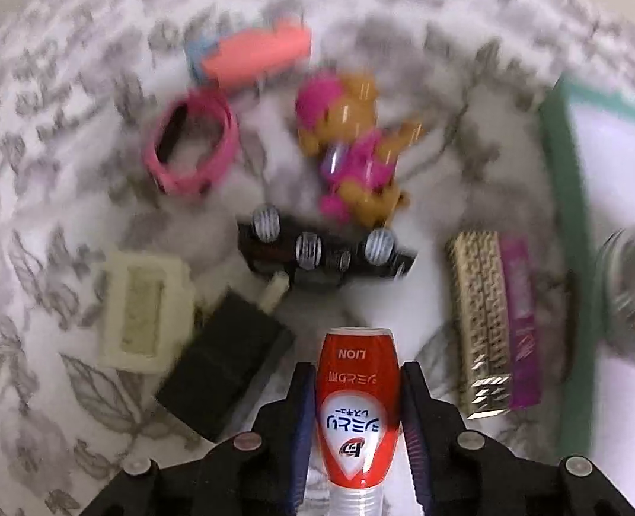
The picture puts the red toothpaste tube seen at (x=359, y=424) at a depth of 4.0 inches.
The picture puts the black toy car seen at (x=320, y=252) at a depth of 5.5 inches.
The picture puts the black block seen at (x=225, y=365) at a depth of 4.8 inches.
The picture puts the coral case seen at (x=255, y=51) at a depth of 7.0 inches.
